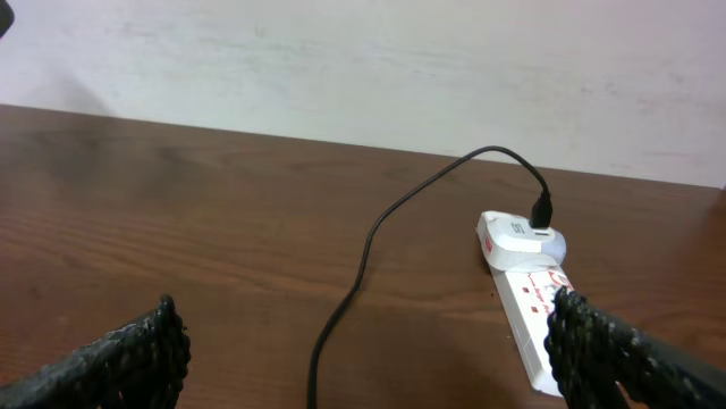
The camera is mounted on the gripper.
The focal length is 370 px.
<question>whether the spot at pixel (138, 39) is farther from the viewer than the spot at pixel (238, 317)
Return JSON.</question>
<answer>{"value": true}</answer>
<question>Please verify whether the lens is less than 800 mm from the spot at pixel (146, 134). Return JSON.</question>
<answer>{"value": true}</answer>
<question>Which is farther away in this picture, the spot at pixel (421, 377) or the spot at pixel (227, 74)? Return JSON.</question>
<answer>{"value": "spot at pixel (227, 74)"}</answer>
